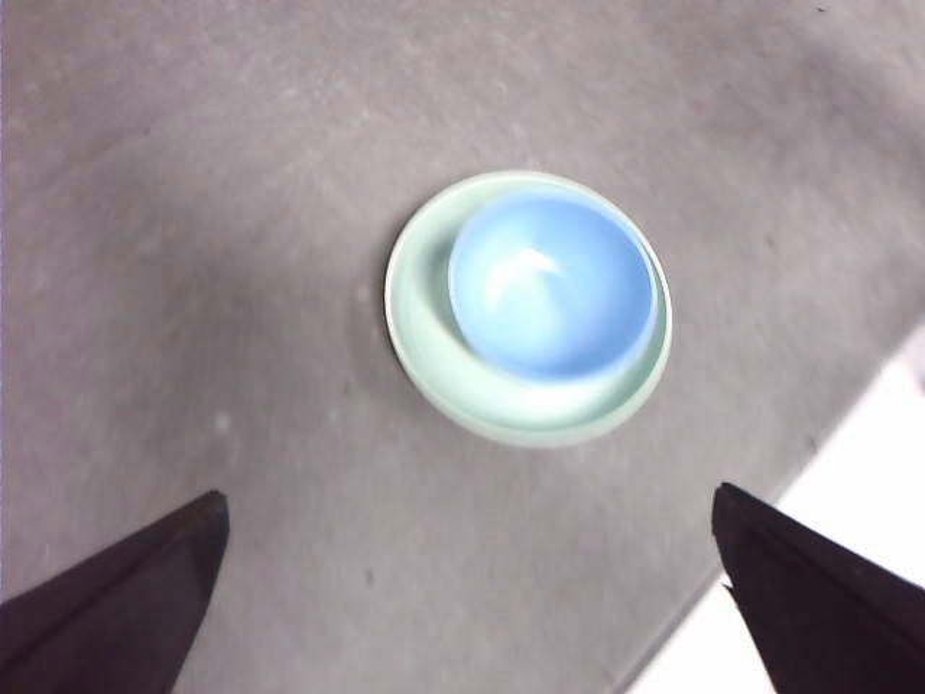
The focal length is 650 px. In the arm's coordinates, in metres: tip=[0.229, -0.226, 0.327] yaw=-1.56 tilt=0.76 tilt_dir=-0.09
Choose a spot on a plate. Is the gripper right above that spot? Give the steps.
Plate: at (418, 326)
Spot straight below the gripper: (426, 590)
Gap right in the image ~ -0.010 m
Gap up in the image ~ 0.168 m
Image right, in the arm's axes = (cos(yaw), sin(yaw)) = (cos(-1.56), sin(-1.56)) = (0.011, -1.000)
Image up, in the arm's axes = (-sin(yaw), cos(yaw)) = (1.000, 0.011)
Move = gap right * image right + gap up * image up = -0.010 * (0.011, -1.000) + 0.168 * (1.000, 0.011) = (0.168, 0.012) m
Goal = tip + move = (0.229, -0.226) + (0.168, 0.012) = (0.397, -0.214) m
Length of the move = sqrt(0.168**2 + 0.012**2) = 0.168 m
Lined up (within 0.02 m)? 0.168 >= 0.02, so no
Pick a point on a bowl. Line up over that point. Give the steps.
Bowl: at (551, 286)
Spot straight below the gripper: (426, 590)
Gap right in the image ~ 0.083 m
Gap up in the image ~ 0.203 m
Image right, in the arm's axes = (cos(yaw), sin(yaw)) = (cos(-1.56), sin(-1.56)) = (0.011, -1.000)
Image up, in the arm's axes = (-sin(yaw), cos(yaw)) = (1.000, 0.011)
Move = gap right * image right + gap up * image up = 0.083 * (0.011, -1.000) + 0.203 * (1.000, 0.011) = (0.204, -0.081) m
Goal = tip + move = (0.229, -0.226) + (0.204, -0.081) = (0.433, -0.307) m
Length of the move = sqrt(0.204**2 + (-0.081)**2) = 0.219 m
Lined up to begin with (within 0.02 m)? 0.219 >= 0.02, so no
